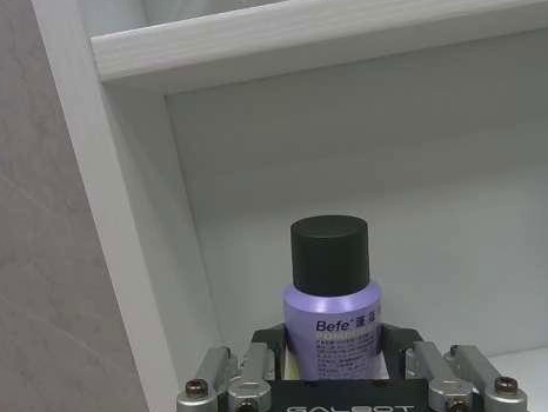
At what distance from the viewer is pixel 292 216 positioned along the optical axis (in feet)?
0.978

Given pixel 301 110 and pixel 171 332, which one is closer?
pixel 171 332

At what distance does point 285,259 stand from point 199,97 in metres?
0.114

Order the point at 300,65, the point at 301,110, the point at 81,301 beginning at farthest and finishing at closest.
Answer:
the point at 81,301 → the point at 301,110 → the point at 300,65

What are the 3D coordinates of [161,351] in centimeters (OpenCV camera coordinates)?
(-5.0, 6.6, 21.0)

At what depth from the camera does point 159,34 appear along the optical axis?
0.649ft

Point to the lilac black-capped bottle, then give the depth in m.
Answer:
(333, 299), 0.202 m

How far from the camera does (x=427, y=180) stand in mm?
290

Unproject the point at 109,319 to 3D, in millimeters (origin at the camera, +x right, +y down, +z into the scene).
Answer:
(-110, 77, 318)

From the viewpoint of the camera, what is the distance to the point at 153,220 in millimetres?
226

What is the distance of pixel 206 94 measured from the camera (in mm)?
288

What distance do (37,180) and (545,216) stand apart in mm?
326

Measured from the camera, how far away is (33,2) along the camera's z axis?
0.189m

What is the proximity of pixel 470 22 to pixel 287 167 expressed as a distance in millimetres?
132

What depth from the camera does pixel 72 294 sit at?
0.317 m

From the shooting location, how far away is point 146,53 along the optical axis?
199 mm

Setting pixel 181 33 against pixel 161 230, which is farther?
pixel 161 230

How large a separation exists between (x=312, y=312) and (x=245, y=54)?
0.113 meters
